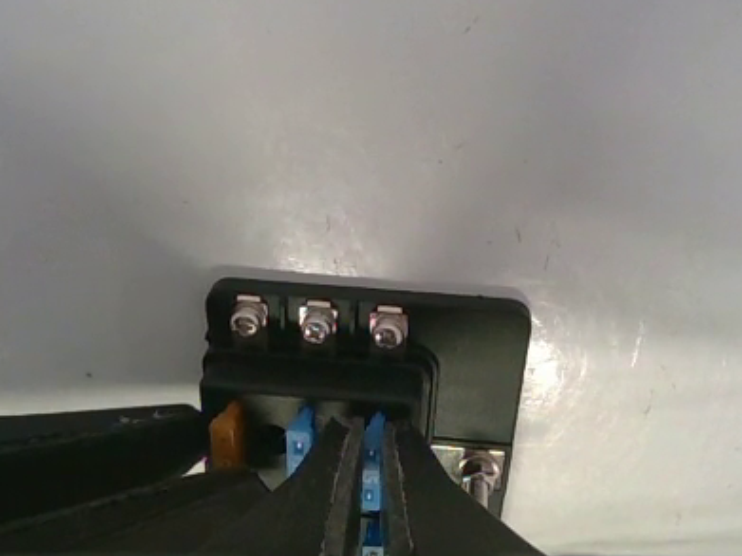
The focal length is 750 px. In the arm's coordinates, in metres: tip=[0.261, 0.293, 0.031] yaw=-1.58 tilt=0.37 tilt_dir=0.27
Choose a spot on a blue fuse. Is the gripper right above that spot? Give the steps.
Blue fuse: pixel (296, 431)
Where the gripper would land: (361, 411)
Offset right in the picture ≈ -0.013 m
Offset up in the picture ≈ -0.002 m
Picture right, in the arm's axes = (cos(yaw), sin(yaw)) = (cos(-1.58), sin(-1.58)) = (-0.009, -1.000)
Picture up, in the arm's axes = (-sin(yaw), cos(yaw)) = (1.000, -0.009)
Move = offset right · picture right + offset up · picture up = -0.013 · (-0.009, -1.000) + (-0.002) · (1.000, -0.009) = (-0.002, 0.013) m
Target = tip + move = (0.261, 0.293) + (-0.002, 0.013) = (0.259, 0.306) m
Distance to move = √((-0.002)² + 0.013²) = 0.013 m
Lined up (within 0.02 m)? 0.013 < 0.02, so yes
